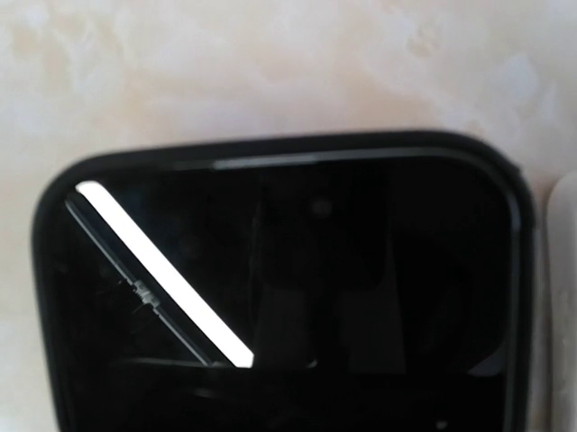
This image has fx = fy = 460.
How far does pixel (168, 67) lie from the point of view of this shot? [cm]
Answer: 10.5 cm.
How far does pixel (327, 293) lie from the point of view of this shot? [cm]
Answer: 9.3 cm.
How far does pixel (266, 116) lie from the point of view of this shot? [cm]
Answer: 10.7 cm.
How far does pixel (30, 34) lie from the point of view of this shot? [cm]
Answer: 10.0 cm.
